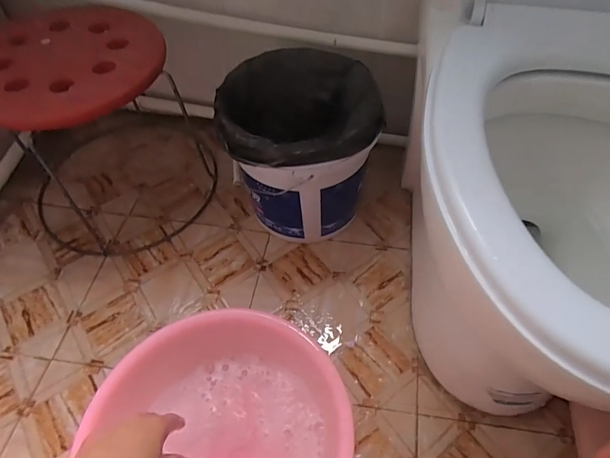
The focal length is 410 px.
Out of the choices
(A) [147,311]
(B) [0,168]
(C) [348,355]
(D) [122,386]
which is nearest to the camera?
(D) [122,386]

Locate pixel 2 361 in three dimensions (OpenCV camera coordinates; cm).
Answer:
(-49.3, 21.6, 69.9)

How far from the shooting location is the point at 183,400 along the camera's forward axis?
0.621 metres

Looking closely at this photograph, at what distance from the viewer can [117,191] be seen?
2.934 ft

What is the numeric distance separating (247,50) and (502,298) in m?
0.696

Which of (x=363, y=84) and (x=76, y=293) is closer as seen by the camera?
(x=363, y=84)

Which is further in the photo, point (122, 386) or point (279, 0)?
point (279, 0)

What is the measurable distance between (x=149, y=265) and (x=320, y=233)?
1.082ft

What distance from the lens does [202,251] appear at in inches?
31.47

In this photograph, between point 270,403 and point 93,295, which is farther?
point 93,295

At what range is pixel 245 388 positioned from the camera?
637 millimetres

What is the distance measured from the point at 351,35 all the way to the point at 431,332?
0.555 metres

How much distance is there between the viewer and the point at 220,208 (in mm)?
857

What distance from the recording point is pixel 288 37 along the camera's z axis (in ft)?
2.587

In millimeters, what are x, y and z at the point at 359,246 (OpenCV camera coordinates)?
(108, 34, 794)

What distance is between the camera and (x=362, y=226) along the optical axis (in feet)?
2.687

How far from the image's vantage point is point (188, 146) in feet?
2.990

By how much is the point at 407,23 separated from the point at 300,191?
384 mm

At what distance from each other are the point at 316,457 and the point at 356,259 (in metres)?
0.344

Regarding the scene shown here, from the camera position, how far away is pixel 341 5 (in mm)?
745

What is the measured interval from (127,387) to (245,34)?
0.643 m

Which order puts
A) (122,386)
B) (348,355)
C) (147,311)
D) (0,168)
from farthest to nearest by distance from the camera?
1. (0,168)
2. (147,311)
3. (348,355)
4. (122,386)

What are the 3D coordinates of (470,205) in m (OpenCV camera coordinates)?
(0.143, -0.020, 0.341)
